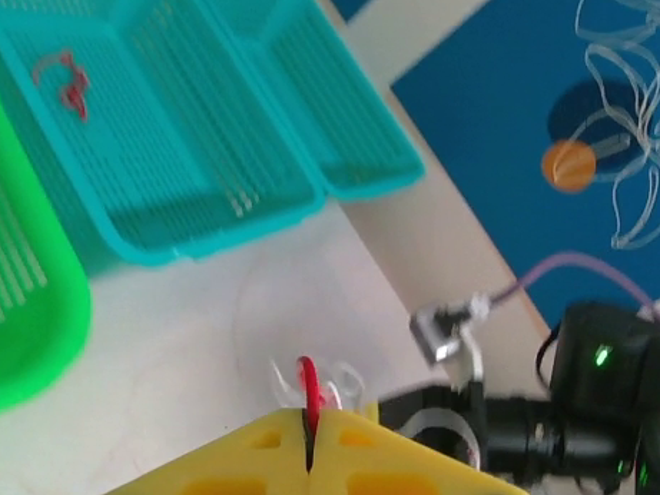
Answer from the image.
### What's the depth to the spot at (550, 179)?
The distance between the lens and the spot at (550, 179) is 0.710 metres.

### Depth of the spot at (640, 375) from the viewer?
The estimated depth of the spot at (640, 375) from the camera is 0.363 metres.

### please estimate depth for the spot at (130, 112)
From where the picture was taken, the spot at (130, 112) is about 0.576 metres away.

